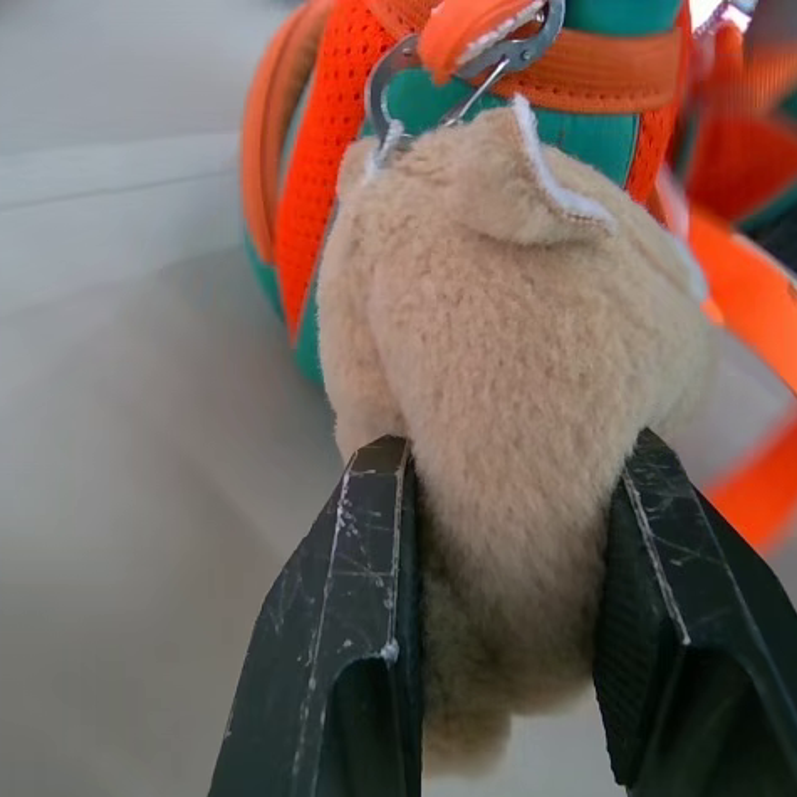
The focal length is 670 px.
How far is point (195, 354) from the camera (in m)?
0.18
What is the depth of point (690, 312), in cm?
9.0
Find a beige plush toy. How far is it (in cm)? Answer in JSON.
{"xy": [507, 405], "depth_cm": 7.5}
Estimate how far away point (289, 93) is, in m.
0.16
